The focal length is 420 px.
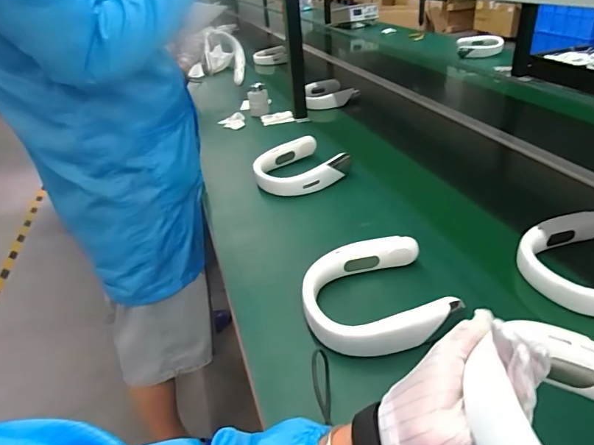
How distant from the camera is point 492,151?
51.83 inches

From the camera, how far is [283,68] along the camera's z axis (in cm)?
219.4

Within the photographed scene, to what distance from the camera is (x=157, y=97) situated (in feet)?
2.560

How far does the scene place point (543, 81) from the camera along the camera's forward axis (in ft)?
4.960

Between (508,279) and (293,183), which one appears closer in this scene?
(508,279)

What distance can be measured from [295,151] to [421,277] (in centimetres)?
49.1

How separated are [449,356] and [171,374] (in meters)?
0.866

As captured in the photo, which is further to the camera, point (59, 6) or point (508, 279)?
point (508, 279)

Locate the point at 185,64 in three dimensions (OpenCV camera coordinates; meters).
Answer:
(-0.414, -0.595, 1.542)

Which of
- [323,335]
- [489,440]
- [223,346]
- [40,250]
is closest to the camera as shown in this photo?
[489,440]

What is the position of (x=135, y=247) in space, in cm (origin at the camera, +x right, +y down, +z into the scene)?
(-31.9, 4.7, 85.0)

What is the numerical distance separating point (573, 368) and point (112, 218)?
0.767 metres

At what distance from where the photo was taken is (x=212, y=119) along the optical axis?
1440 millimetres

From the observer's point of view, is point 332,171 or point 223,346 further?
point 223,346

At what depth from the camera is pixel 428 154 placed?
1.455m

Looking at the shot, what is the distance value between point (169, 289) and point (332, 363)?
499mm

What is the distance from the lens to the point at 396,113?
1.497m

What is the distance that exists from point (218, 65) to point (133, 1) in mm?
1534

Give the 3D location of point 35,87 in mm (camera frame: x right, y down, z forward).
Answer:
(-428, -223, 690)

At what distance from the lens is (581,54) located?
150.9cm

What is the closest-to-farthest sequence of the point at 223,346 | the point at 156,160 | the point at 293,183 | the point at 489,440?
the point at 489,440 < the point at 156,160 < the point at 293,183 < the point at 223,346

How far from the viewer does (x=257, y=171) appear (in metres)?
0.975

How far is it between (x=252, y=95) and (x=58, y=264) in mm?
1484
